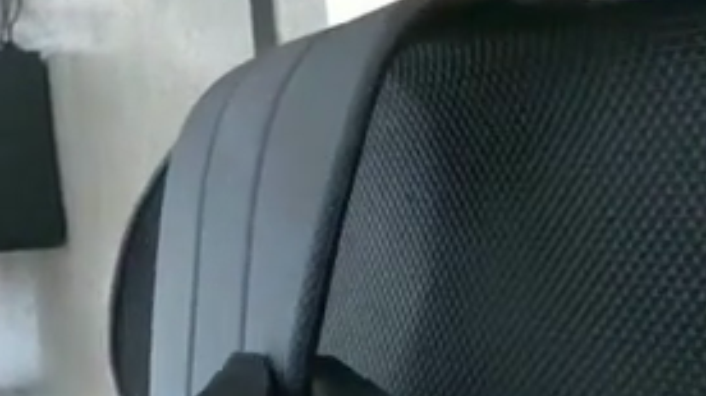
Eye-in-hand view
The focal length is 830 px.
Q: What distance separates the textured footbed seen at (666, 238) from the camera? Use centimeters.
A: 11.5 cm
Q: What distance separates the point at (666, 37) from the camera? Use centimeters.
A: 11.5 cm
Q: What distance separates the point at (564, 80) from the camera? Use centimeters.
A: 12.2 cm
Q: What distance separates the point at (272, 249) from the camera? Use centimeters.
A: 11.0 cm
